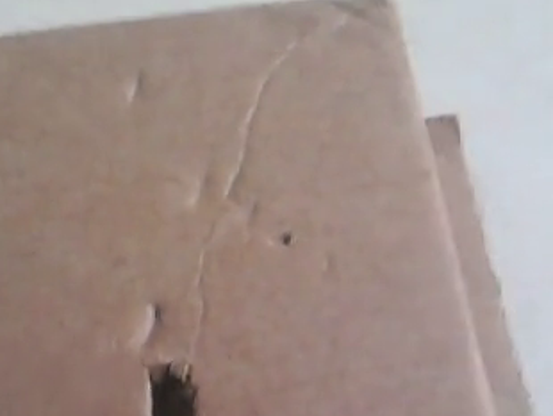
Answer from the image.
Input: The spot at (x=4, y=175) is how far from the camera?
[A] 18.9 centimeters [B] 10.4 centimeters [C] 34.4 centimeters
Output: A
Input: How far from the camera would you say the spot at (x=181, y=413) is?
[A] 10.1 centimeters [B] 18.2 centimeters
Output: B
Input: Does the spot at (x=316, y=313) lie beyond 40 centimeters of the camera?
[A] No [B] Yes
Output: A
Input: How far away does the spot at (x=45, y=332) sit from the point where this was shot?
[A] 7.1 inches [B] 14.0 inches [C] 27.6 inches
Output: A
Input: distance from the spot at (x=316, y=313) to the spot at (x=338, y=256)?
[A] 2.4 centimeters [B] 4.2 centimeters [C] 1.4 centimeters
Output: C
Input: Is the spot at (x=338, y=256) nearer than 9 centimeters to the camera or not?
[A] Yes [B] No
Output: B
